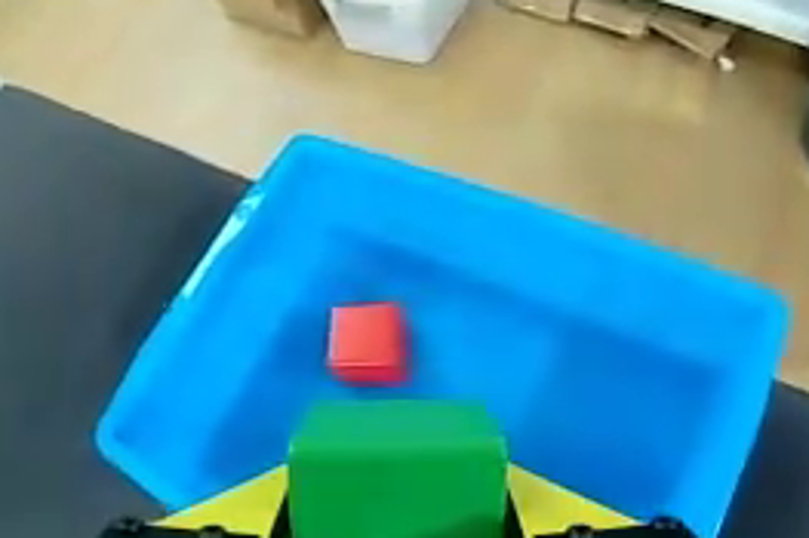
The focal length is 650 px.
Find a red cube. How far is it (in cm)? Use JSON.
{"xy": [367, 339], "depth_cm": 27.7}
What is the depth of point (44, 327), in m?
0.35
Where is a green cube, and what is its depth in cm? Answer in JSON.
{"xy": [398, 505], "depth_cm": 9.4}
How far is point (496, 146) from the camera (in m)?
1.27
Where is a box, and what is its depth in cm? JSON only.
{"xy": [696, 413], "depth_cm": 26.0}
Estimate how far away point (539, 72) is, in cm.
134.7
